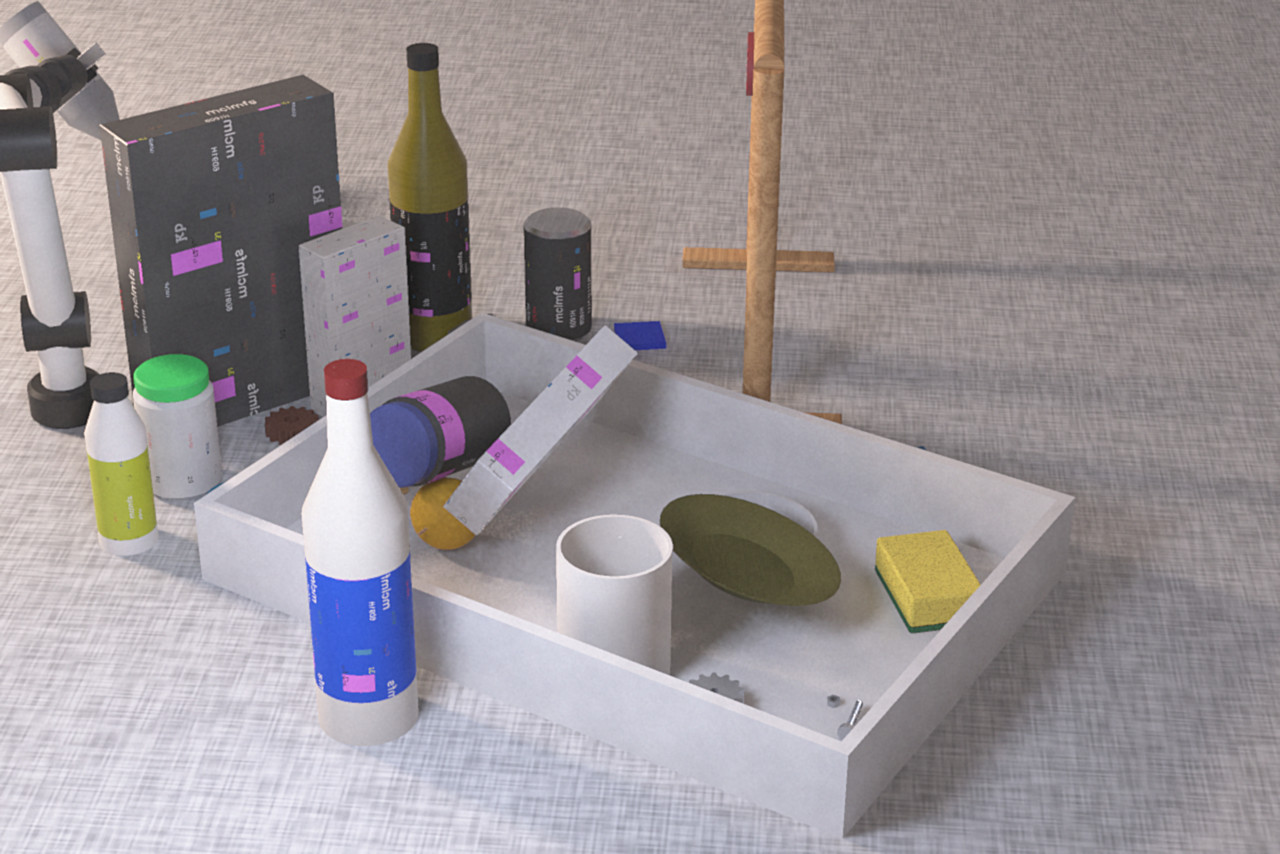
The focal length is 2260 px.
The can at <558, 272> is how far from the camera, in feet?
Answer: The can at <558, 272> sits about 7.2 feet away.
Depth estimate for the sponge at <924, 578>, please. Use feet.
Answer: Depth: 6.0 feet.
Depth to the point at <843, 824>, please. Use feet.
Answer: It's about 5.2 feet away.
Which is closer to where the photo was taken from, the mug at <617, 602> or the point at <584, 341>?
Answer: the mug at <617, 602>
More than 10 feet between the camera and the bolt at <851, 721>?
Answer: no
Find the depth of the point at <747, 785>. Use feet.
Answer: Depth: 5.4 feet.
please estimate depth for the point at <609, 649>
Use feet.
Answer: Close to 5.6 feet.
